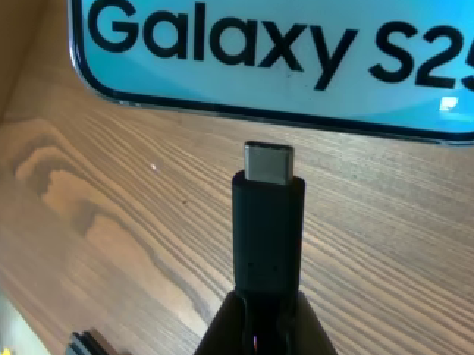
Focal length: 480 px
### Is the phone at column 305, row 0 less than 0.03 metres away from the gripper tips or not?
Nope

